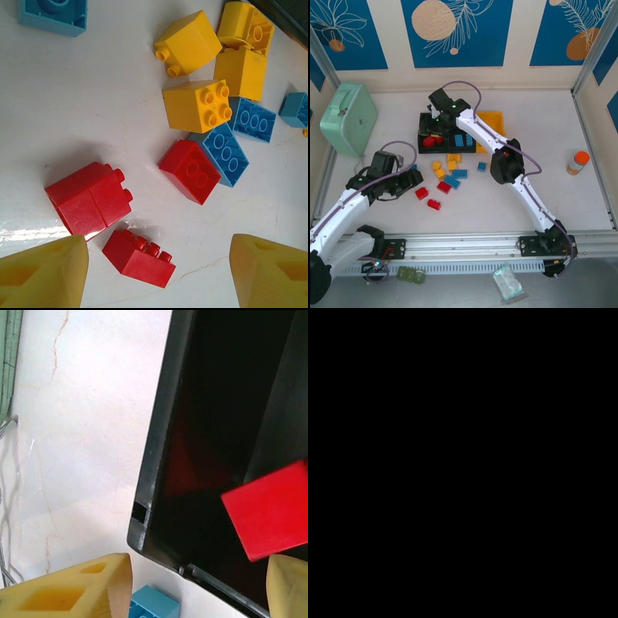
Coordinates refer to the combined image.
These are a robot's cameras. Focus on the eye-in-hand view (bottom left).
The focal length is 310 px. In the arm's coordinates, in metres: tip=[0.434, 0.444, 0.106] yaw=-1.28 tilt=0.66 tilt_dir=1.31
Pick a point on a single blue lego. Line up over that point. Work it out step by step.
Single blue lego: pixel (153, 617)
Where the gripper would land: (264, 520)
Gap right in the image ≈ -0.084 m
Gap up in the image ≈ -0.092 m
Image right, in the arm's axes = (cos(yaw), sin(yaw)) = (cos(-1.28), sin(-1.28)) = (0.287, -0.958)
Image up, in the arm's axes = (-sin(yaw), cos(yaw)) = (0.958, 0.287)
Move = gap right · image right + gap up · image up = -0.084 · (0.287, -0.958) + (-0.092) · (0.958, 0.287) = (-0.112, 0.054) m
Goal = tip + move = (0.434, 0.444) + (-0.112, 0.054) = (0.322, 0.498) m
Distance to move = √((-0.112)² + 0.054²) = 0.124 m
Lined up before the move (within 0.02 m)? 0.124 ≥ 0.02, so no
